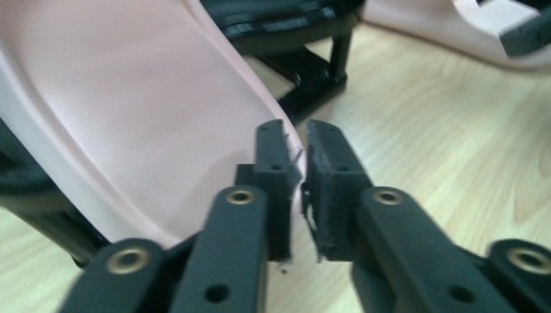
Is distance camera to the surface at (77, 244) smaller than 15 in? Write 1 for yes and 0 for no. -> 1
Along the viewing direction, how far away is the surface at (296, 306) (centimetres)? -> 20.5
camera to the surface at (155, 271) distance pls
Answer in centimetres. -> 5.8
